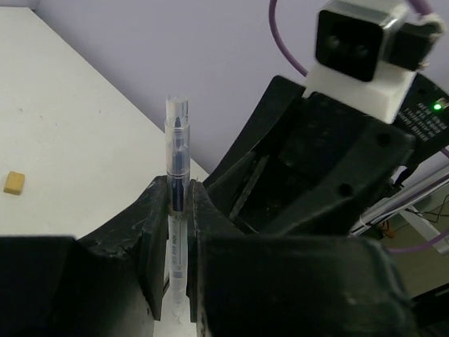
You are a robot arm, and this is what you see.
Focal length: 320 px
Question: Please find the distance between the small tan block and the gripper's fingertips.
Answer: roughly 16.1 inches

